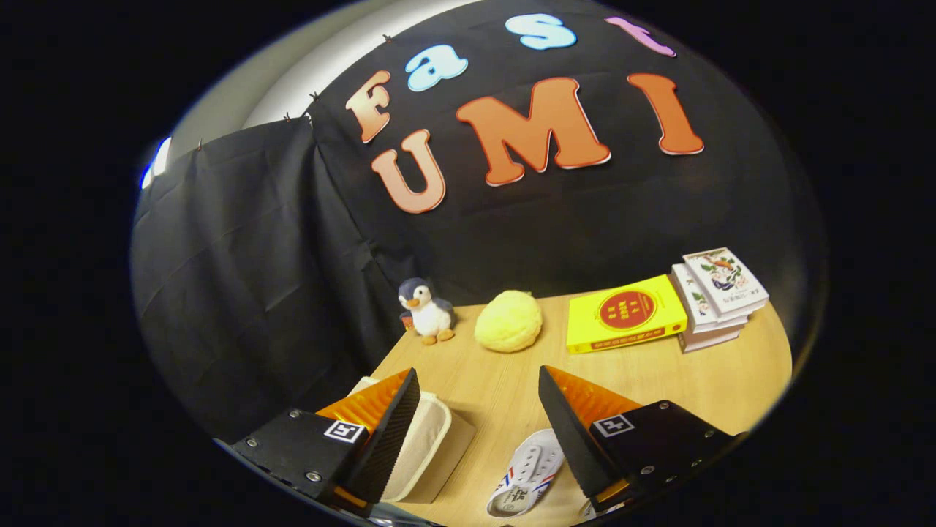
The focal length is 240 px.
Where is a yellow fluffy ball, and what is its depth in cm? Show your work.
Location: (510, 320)
Edges: (478, 316), (542, 327)
Span in the image = √((542 - 478)² + (327 - 316)²) = 65 px
Real span ≈ 15.5 cm
Distance from the camera = focal length · real span / span in the image = 240 · 15.5 / 65 = 57.2 cm
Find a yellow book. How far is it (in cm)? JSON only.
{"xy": [625, 314], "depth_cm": 45.4}
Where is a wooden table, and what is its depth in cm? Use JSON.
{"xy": [659, 380], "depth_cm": 31.2}
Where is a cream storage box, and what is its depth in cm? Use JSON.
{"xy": [428, 447], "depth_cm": 25.7}
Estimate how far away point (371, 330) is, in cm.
106.2
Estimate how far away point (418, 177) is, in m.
0.740
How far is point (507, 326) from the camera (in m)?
0.524
